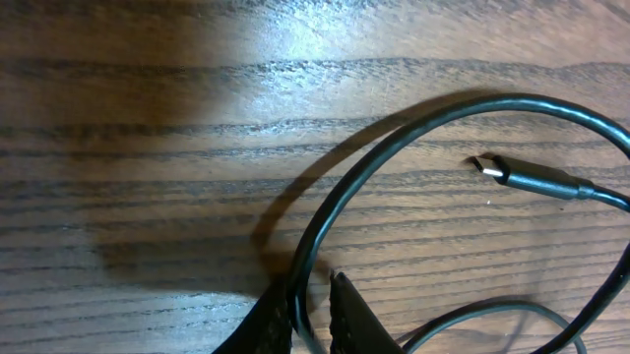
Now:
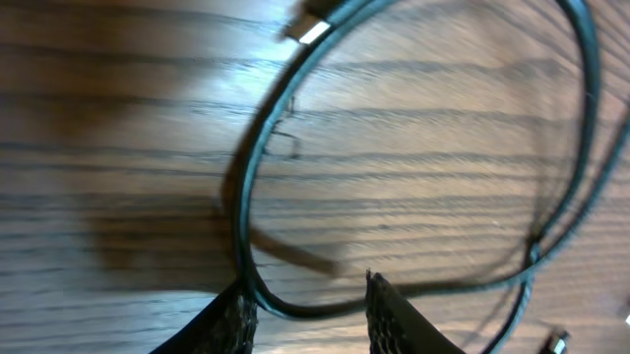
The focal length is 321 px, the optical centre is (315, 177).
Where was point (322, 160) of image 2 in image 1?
[227, 131]
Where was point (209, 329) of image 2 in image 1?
on the gripper
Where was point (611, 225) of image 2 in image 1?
out of view
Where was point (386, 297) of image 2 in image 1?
on the gripper
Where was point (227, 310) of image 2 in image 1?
on the gripper
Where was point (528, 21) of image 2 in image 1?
out of view
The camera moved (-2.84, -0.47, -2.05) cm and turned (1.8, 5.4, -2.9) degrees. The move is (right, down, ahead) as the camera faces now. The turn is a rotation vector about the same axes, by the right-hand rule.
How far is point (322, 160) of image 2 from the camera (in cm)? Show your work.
In image 1: (227, 131)
Lens distortion: small
Without the rotation = (227, 131) rotated by (-1.8, -5.4, 2.9) degrees = (196, 135)
Disparity in x = 196 - 322 = -126 px
Pixels from centre = 196 - 315 = -119 px
Depth = (focal length * move right - pixels from centre * move ahead) / disparity = (321 * (-2.84) - (-119) * (-2.05)) / (-126) = (-911.64 - 243.95) / (-126) = -1155.59 / (-126) = 9.2 cm
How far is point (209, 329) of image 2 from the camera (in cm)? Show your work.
In image 1: it moves with the camera, so can't triangulate
Depth by eye ≈ 6.1 cm
